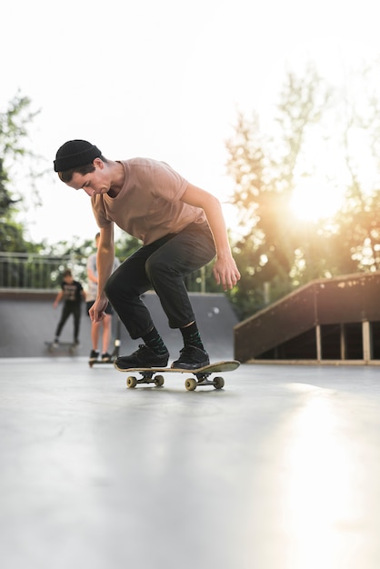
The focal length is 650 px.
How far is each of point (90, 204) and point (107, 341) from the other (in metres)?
5.36

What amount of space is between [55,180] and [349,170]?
482 inches

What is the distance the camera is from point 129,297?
4.15 metres

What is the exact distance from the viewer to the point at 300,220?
24.9m

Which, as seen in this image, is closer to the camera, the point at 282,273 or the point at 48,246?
the point at 282,273

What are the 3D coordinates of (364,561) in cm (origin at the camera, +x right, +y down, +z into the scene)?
(30, 48, 112)

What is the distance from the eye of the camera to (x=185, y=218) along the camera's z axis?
404cm

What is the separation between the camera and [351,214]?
22.6 metres

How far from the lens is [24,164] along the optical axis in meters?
27.6

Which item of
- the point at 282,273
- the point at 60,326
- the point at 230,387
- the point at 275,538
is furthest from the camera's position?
the point at 282,273

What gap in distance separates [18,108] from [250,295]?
1383 centimetres

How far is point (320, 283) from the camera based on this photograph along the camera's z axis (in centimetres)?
877

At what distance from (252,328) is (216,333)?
6795 millimetres

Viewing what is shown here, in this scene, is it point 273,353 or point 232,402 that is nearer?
point 232,402

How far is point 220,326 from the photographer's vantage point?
1711 cm

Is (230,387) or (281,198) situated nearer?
(230,387)

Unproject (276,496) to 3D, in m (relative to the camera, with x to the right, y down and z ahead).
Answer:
(0.19, 0.46, 1.41)

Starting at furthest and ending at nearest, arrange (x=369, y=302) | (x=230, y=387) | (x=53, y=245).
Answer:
(x=53, y=245), (x=369, y=302), (x=230, y=387)

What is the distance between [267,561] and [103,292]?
324 centimetres

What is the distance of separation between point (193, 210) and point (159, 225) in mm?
238

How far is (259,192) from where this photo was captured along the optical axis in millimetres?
26578

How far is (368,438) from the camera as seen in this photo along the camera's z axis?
2.04m

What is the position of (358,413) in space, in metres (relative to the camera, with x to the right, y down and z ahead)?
(0.70, 0.53, 2.67)
